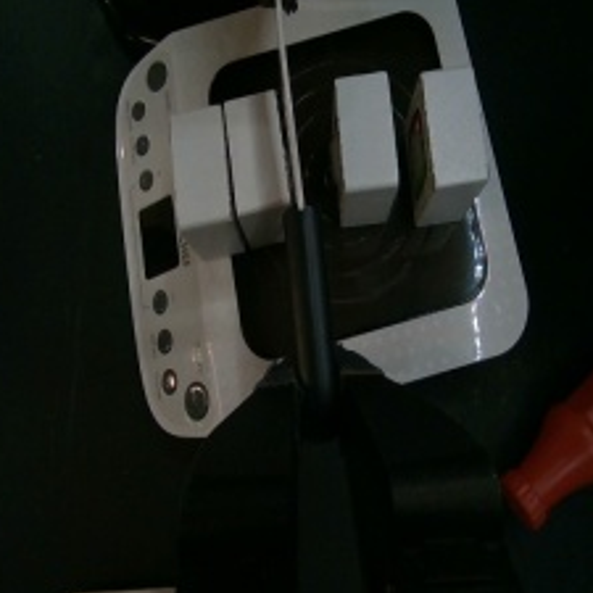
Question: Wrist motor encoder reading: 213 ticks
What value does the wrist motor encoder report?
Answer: 213 ticks

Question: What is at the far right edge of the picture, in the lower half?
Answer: It is a red object with a flared end, only partly in view.

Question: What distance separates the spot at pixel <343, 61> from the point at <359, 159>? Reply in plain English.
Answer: Estimated: 7.2 cm.

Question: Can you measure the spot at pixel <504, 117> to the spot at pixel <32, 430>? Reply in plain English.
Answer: Approximately 29.2 cm.

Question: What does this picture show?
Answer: A dark gripper with a thin rod reaches over a white appliance with a control panel, with several white blocks resting on it and a red object off to the side.

